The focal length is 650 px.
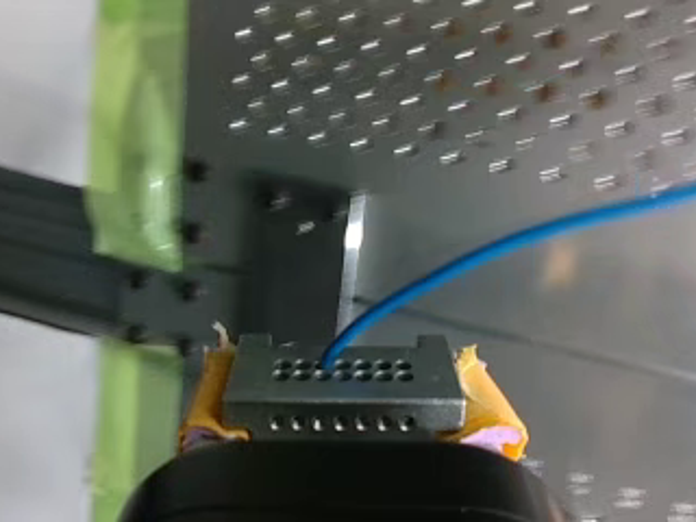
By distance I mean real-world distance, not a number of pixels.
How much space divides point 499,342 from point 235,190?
0.452 ft

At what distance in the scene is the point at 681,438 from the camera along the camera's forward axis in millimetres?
257

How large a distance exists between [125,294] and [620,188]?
239 millimetres

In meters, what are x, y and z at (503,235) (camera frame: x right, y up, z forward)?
(0.064, 0.010, 0.270)

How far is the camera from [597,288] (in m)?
0.26

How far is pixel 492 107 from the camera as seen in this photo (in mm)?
264

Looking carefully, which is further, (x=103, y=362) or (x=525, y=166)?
(x=103, y=362)

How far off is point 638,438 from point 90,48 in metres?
0.30

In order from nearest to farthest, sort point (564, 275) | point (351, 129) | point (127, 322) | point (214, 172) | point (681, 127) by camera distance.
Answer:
point (681, 127)
point (564, 275)
point (351, 129)
point (214, 172)
point (127, 322)

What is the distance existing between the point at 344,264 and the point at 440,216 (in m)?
0.05

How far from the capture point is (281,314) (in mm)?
305

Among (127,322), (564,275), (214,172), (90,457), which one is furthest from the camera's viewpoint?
(90,457)

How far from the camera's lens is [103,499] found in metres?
0.36

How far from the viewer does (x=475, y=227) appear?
273mm

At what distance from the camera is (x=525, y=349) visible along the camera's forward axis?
0.896 ft

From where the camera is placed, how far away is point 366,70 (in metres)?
0.28

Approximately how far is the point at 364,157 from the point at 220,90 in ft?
0.25

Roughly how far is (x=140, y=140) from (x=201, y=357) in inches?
4.37

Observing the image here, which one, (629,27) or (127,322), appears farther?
(127,322)

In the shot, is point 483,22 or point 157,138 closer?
point 483,22

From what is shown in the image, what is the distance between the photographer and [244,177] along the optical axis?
11.97 inches

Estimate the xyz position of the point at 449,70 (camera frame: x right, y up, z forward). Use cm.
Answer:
(4.1, 7.7, 26.8)

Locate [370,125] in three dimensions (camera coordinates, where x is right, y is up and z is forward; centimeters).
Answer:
(1.0, 5.8, 28.2)
